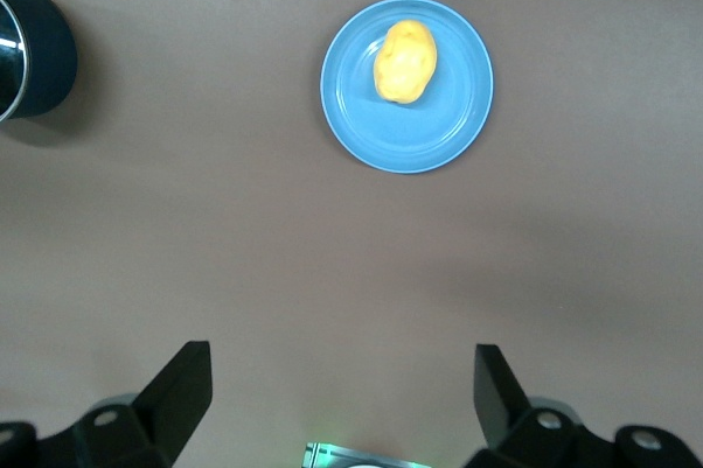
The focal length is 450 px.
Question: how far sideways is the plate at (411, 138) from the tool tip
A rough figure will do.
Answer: right by 6 cm

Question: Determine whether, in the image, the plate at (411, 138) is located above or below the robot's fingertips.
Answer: above

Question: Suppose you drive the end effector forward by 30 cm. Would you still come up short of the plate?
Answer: yes

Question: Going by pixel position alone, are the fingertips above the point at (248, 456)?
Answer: yes

